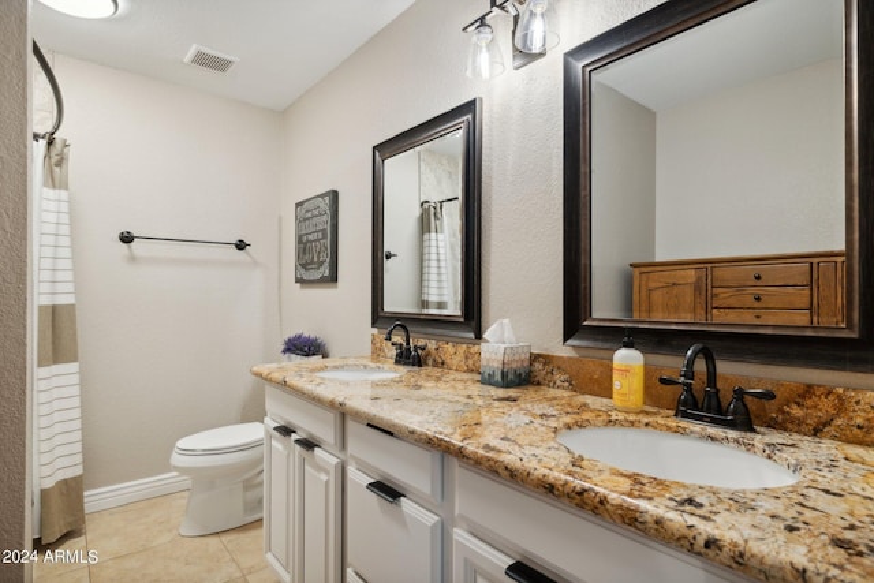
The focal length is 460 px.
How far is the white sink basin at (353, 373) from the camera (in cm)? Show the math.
Endpoints: (316, 374), (399, 372)
True span ≈ 34.4 cm
Apparent span = √((399 − 316)² + (374 − 372)²) = 83 px
Distance = focal length × true span / apparent span = 460 × 34.4 / 83 = 190.7 cm
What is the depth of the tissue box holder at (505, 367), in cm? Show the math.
Endpoints: (480, 365), (530, 365)
True span ≈ 15.7 cm
Apparent span = 530 − 480 = 50 px
Distance = focal length × true span / apparent span = 460 × 15.7 / 50 = 144.4 cm
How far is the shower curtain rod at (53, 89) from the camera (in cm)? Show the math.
Endpoints: (35, 40), (35, 140)
True span ≈ 36.6 cm
Apparent span = 140 − 40 = 100 px
Distance = focal length × true span / apparent span = 460 × 36.6 / 100 = 168.4 cm
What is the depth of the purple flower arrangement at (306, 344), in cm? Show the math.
Endpoints: (282, 342), (325, 347)
True span ≈ 25.0 cm
Apparent span = √((325 − 282)² + (347 − 342)²) = 43 px
Distance = focal length × true span / apparent span = 460 × 25.0 / 43 = 267.4 cm
